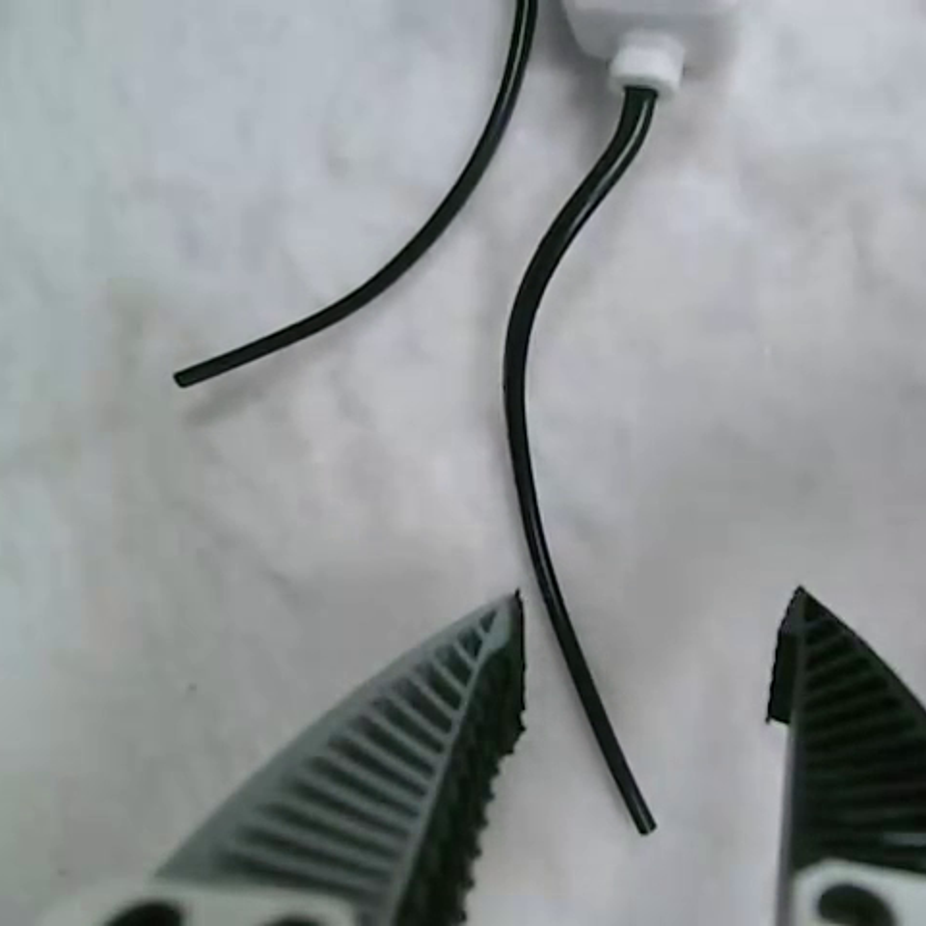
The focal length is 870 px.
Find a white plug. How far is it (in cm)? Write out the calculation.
Position in the image: (649, 39)
Opposite edges: (581, 48), (732, 48)
Apparent size = 732 − 581 = 151 px
True size ≈ 2.2 cm
Distance from the camera = focal length × true size / apparent size = 870 × 2.2 / 151 = 12.7 cm
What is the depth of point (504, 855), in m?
0.14
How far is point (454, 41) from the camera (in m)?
0.14
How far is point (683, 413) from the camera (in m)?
0.13
